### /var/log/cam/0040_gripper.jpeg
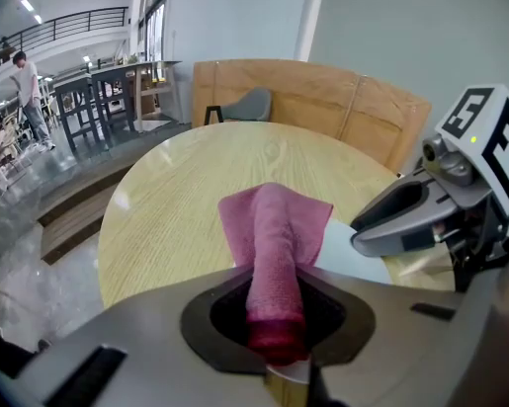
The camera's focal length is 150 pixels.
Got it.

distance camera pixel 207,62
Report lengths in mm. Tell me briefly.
Approximately 1065 mm.

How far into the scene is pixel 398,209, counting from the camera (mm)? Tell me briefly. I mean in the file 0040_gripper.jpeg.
I'd say 128 mm.

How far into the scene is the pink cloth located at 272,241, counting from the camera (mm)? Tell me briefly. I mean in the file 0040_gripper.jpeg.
Somewhere near 104 mm.

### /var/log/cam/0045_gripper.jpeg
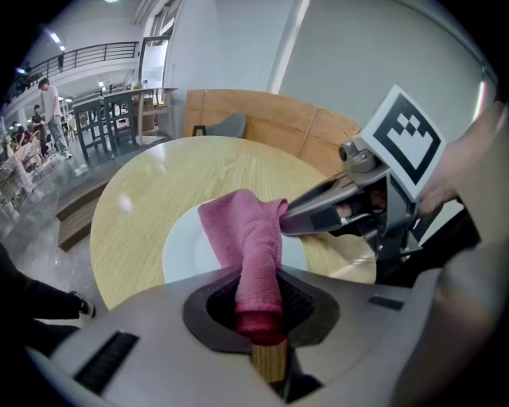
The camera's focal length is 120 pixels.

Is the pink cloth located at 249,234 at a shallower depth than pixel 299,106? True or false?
True.

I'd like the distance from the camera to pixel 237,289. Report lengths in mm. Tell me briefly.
Maybe 73 mm.

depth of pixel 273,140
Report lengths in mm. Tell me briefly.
Its depth is about 918 mm.

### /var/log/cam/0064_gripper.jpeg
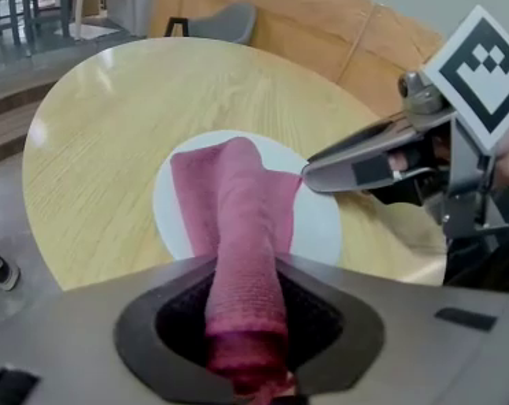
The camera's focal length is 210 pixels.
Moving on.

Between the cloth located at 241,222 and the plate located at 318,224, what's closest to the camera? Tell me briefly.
The cloth is in front.

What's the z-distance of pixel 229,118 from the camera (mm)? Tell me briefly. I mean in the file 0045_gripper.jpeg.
Close to 988 mm.

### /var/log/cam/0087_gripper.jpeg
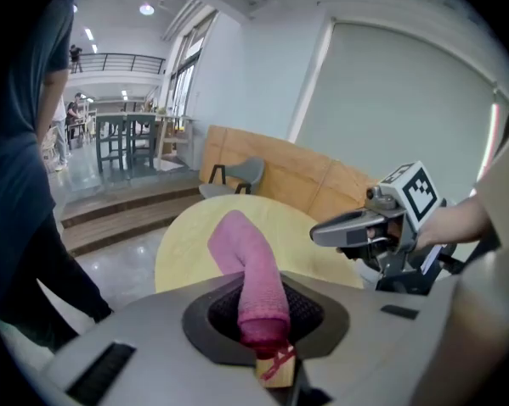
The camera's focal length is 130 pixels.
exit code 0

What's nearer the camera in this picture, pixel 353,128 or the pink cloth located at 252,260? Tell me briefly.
The closer one is the pink cloth located at 252,260.

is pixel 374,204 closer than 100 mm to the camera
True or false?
False.

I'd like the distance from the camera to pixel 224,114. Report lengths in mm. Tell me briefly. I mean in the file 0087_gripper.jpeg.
It's about 1495 mm away.

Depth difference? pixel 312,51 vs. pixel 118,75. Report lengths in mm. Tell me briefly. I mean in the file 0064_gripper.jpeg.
Approximately 569 mm.

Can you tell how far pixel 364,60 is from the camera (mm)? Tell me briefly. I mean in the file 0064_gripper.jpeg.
That's 685 mm.

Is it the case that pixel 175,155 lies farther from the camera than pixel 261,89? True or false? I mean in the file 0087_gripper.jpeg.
True.

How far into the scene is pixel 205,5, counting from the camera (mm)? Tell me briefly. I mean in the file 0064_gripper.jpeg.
Pixel 205,5 sits about 893 mm away.

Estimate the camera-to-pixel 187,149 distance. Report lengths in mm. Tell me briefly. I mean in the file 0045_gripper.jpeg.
283 mm.

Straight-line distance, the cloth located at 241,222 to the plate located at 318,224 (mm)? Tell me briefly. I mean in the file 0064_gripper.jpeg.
95 mm

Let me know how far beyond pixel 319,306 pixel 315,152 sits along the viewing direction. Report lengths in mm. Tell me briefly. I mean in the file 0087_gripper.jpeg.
Around 834 mm, I think.

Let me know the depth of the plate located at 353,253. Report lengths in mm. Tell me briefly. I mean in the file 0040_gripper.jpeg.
About 139 mm from the camera.

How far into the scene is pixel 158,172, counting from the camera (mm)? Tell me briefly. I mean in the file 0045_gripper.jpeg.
Pixel 158,172 sits about 193 mm away.

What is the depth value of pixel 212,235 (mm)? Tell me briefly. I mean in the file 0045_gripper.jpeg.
134 mm, roughly.

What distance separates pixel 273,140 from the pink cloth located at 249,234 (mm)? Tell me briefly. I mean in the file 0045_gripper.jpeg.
Straight line: 987 mm.

